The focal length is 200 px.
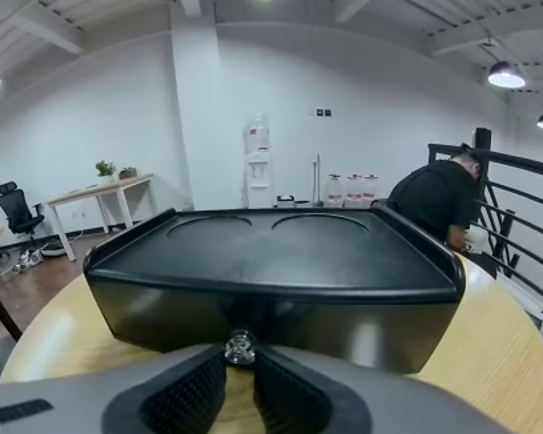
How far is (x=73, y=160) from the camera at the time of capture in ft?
6.754

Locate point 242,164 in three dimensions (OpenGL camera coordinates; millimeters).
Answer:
(-357, 686, -2596)

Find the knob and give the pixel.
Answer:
(240, 348)

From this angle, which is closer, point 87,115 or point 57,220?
point 57,220

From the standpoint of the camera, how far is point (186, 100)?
2096 mm

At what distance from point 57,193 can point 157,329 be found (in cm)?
376.5

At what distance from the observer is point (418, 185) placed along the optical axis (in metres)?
1.012

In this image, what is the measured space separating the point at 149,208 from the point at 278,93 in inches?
90.17

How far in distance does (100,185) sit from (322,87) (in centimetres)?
289.4

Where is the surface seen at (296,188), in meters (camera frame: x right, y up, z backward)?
(0.338, 0.392, -2.804)

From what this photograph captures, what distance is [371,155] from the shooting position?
2860 mm

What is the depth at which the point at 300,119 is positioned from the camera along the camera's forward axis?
256.5cm

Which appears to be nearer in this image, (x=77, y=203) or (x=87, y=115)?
(x=87, y=115)

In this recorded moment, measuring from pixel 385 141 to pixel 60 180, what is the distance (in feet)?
15.884

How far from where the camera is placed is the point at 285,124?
100.46 inches

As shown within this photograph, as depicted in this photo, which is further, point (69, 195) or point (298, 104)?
point (298, 104)

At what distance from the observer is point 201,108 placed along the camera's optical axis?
215.9cm

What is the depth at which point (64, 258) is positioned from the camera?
1630 millimetres
